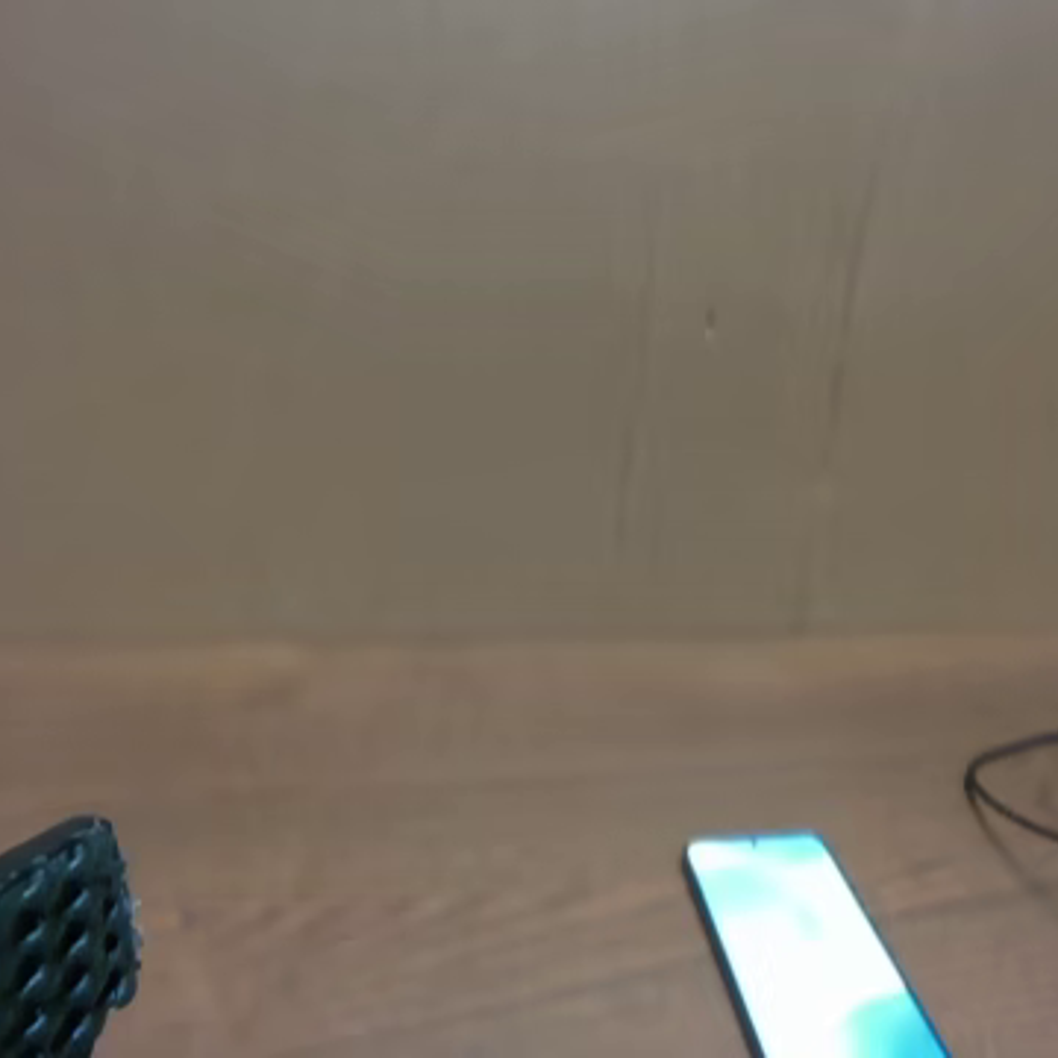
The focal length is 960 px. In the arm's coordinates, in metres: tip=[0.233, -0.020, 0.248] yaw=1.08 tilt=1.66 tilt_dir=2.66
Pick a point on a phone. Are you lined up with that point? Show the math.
Phone: pixel (827, 1000)
Spot straight below the gripper: below the image
Gap right in the image ≈ 0.123 m
Gap up in the image ≈ 0.224 m
Image right, in the arm's axes = (cos(yaw), sin(yaw)) = (cos(1.08), sin(1.08)) = (0.471, 0.882)
Image up, in the arm's axes = (-sin(yaw), cos(yaw)) = (-0.882, 0.471)
Move = gap right × image right + gap up × image up = 0.123 × (0.471, 0.882) + 0.224 × (-0.882, 0.471) = (-0.140, 0.214) m
New position = tip + move = (0.233, -0.020) + (-0.140, 0.214) = (0.093, 0.194) m
Distance to move = √((-0.140)² + 0.214²) = 0.256 m
Lined up (within 0.02 m)? 0.256 ≥ 0.02, so no
